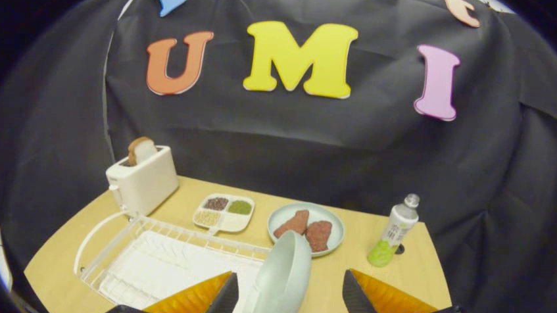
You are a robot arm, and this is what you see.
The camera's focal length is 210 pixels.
Operator: How far back from the lens is the dish rack at (157,265)?
a. 60 centimetres
b. 35 centimetres
Robot: b. 35 centimetres
Operator: Estimate the camera's range to point (317,278).
a. 76 centimetres
b. 157 centimetres
c. 37 centimetres
Robot: c. 37 centimetres
Operator: Which has more distance from the camera: point (178,98) or point (160,181)?
a. point (160,181)
b. point (178,98)
Robot: b. point (178,98)
Operator: How far does point (389,61) lie from the point of view of this shot?
a. 234 centimetres
b. 113 centimetres
c. 54 centimetres
d. 26 centimetres
Robot: c. 54 centimetres
Operator: distance from camera to point (383,108)?
a. 28 centimetres
b. 89 centimetres
c. 61 centimetres
d. 41 centimetres
Robot: c. 61 centimetres
Operator: How far from the camera would you say point (202,145) is?
a. 38 centimetres
b. 362 centimetres
c. 80 centimetres
d. 170 centimetres
Robot: c. 80 centimetres
